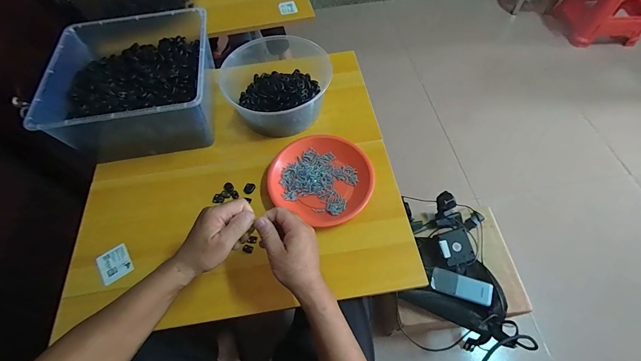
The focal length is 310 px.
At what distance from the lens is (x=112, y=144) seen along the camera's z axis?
59.6cm

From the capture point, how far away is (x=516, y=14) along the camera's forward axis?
5.925 ft

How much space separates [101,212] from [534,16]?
2.211 m

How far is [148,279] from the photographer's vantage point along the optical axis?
0.404 metres

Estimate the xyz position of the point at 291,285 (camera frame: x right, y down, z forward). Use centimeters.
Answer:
(-3.8, 13.4, 40.2)

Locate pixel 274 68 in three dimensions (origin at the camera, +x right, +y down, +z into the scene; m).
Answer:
(-0.109, -0.267, 0.745)

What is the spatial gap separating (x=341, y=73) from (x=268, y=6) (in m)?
0.636

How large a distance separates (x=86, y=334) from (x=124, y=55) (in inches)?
23.46

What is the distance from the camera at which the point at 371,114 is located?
71.6 centimetres

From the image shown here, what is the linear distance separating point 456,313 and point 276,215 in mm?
518

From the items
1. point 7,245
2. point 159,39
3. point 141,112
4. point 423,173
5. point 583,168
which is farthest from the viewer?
point 423,173

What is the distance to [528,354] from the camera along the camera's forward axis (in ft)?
2.997

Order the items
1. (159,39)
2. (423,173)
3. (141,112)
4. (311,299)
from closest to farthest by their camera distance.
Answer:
1. (311,299)
2. (141,112)
3. (159,39)
4. (423,173)

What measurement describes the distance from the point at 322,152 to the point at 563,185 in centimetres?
97.2

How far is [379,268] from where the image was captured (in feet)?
1.737

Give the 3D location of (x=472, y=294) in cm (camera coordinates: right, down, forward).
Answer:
(34.4, 25.8, 70.8)

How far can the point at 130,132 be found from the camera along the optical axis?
0.572m

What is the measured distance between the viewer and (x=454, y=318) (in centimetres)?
70.7

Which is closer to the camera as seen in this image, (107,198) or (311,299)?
(311,299)

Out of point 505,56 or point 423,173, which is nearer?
point 423,173

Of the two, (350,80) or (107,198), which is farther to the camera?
(350,80)

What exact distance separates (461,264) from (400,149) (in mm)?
908

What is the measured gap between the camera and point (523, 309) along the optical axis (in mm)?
734
